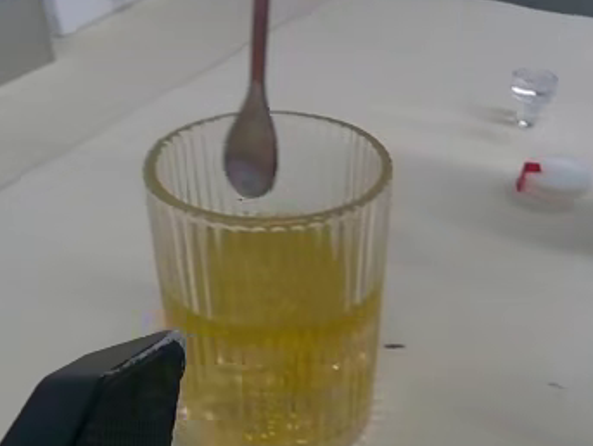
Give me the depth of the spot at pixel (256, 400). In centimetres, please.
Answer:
In this image, the depth of the spot at pixel (256, 400) is roughly 19.8 cm.
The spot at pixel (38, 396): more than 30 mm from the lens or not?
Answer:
yes
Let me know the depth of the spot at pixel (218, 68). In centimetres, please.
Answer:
Relative to the camera, the spot at pixel (218, 68) sits at a depth of 53.3 cm.
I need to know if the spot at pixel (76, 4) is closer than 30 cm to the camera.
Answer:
no
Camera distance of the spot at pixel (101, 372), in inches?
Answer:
The spot at pixel (101, 372) has a depth from the camera of 3.1 in.
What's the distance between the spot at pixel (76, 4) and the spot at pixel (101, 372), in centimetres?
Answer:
The Euclidean distance from the spot at pixel (76, 4) to the spot at pixel (101, 372) measures 53.6 cm.
